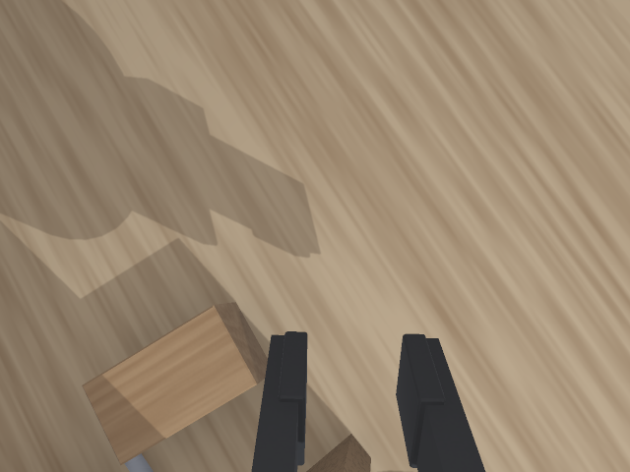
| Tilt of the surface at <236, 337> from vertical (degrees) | 1 |
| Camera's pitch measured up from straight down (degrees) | 10 |
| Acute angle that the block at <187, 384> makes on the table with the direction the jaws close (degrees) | 32 |
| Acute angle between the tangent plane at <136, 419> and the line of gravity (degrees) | 90 |
